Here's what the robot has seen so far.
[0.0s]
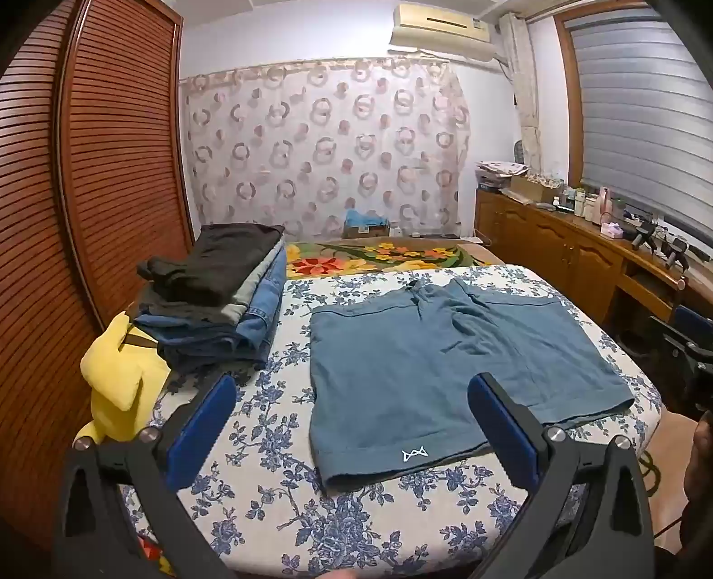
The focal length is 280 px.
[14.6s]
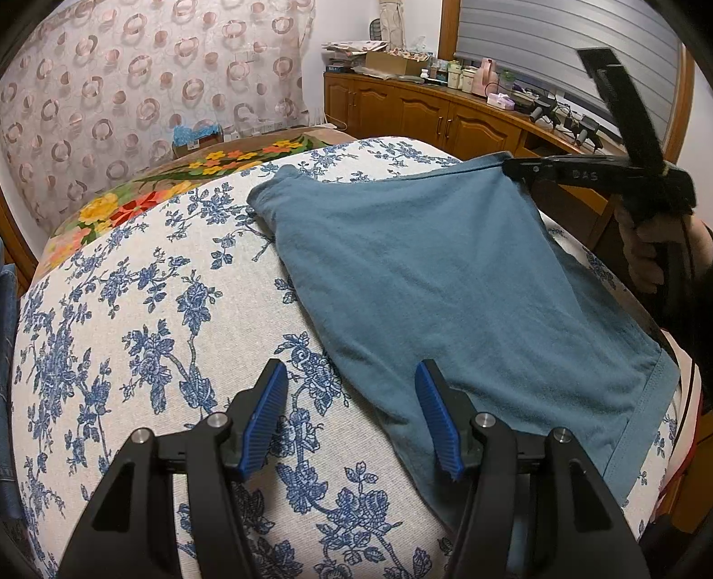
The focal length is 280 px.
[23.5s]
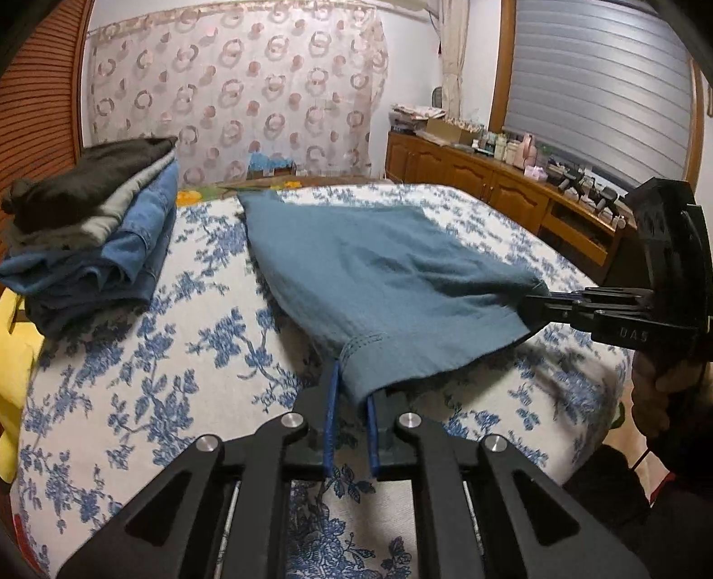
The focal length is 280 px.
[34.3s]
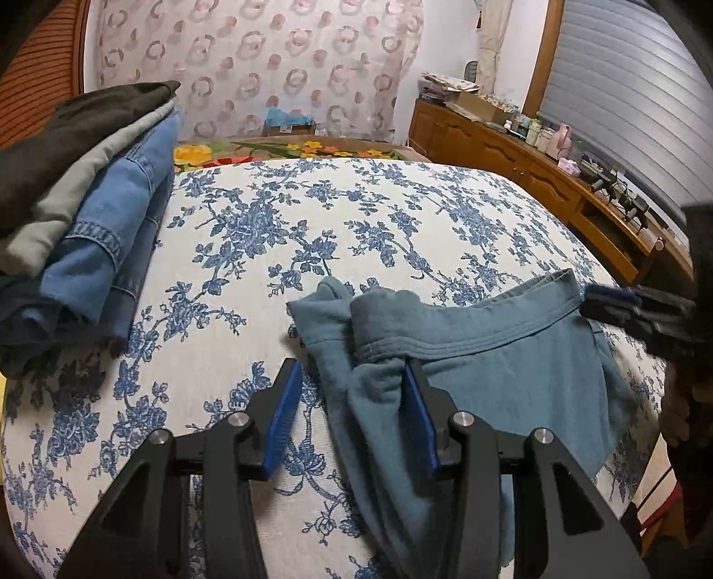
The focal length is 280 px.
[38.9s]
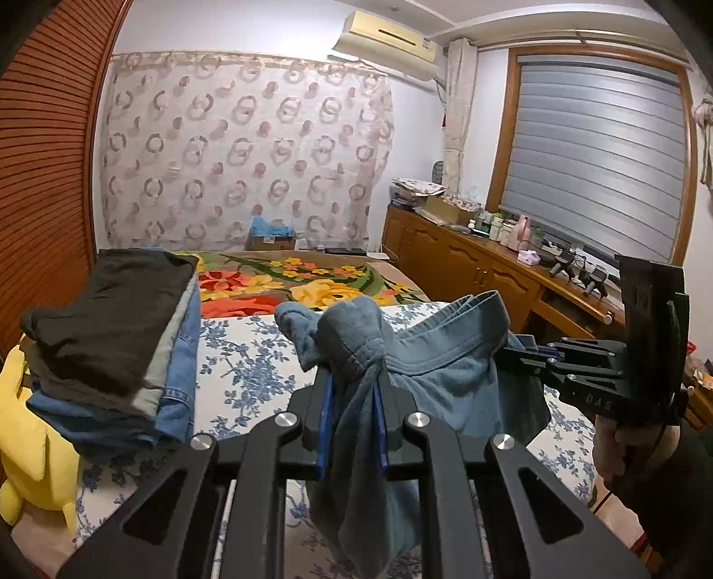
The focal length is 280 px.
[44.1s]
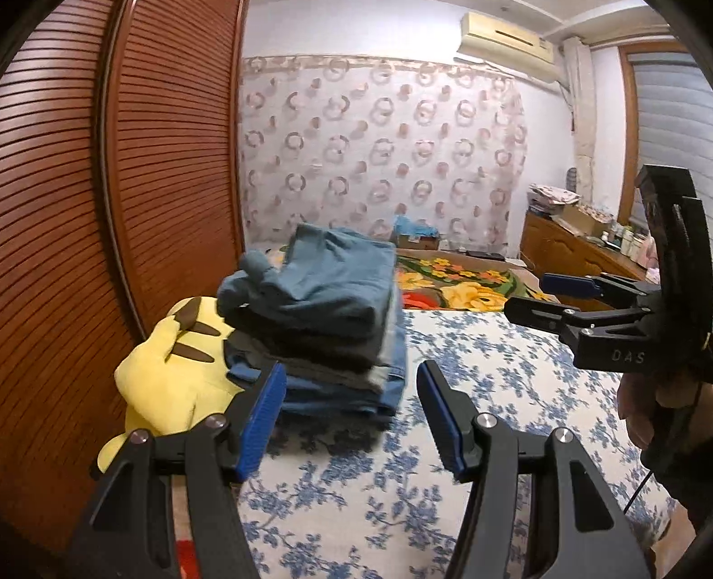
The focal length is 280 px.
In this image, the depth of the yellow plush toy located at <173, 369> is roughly 0.4 metres.
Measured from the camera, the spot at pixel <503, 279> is 1.3 metres away.
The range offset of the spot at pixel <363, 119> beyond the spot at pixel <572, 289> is 1.6 metres.
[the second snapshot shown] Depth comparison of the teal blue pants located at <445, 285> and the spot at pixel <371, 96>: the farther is the spot at pixel <371, 96>.
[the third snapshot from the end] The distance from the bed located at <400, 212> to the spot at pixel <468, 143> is 1.6 metres.
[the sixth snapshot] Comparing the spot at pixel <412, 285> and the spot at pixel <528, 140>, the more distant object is the spot at pixel <528, 140>.
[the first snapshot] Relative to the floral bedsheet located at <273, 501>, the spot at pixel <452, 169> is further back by 1.8 metres.
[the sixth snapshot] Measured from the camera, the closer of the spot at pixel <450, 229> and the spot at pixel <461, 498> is the spot at pixel <461, 498>.
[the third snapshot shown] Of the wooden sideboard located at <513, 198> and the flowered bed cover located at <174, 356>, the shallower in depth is the flowered bed cover.
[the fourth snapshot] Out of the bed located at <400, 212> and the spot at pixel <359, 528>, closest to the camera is the spot at pixel <359, 528>.
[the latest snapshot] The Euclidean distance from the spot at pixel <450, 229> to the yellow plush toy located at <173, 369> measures 2.1 metres.
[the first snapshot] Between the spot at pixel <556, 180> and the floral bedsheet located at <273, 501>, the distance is 2.2 metres.
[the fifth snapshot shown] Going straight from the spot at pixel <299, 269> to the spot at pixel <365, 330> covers 1.3 metres.
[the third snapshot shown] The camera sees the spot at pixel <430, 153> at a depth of 1.7 metres.
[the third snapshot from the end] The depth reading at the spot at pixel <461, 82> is 1.5 metres.
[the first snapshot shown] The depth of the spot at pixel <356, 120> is 1.8 metres.
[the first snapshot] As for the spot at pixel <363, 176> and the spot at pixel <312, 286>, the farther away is the spot at pixel <363, 176>.
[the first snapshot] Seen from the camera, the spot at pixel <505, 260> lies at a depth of 1.9 metres.
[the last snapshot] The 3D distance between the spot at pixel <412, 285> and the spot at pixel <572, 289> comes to 1.0 metres.
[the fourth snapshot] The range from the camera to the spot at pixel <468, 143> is 1.5 metres.
